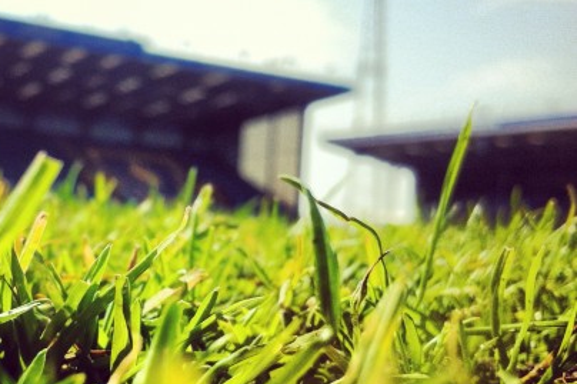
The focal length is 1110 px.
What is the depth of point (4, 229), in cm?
17.2
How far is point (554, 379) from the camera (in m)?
0.258
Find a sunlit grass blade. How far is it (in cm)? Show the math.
Pixel: (444, 204)
Endpoints: (416, 304), (472, 113)
Span in pixels = √((472 − 416)² + (304 − 113)²) = 199 px
Actual span ≈ 4.5 cm
Distance = focal length × actual span ÷ span in pixels = 1110 × 4.5 ÷ 199 = 25.1 cm
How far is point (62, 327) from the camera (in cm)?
24.4
